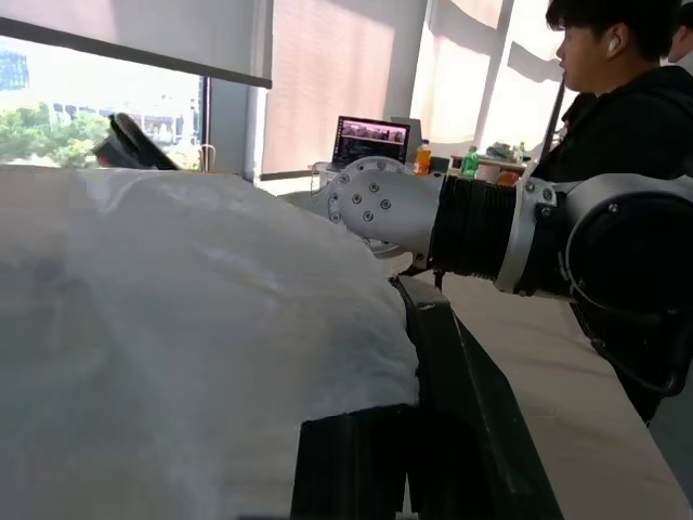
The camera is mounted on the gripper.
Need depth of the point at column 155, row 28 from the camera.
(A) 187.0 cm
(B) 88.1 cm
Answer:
B
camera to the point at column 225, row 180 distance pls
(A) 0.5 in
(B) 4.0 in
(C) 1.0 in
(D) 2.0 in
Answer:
B
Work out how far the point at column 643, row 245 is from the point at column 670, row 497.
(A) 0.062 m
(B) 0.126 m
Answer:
B
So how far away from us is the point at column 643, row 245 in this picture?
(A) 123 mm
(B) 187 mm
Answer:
B
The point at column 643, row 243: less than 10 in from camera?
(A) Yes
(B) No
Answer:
A
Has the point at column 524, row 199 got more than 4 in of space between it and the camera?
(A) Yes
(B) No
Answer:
A
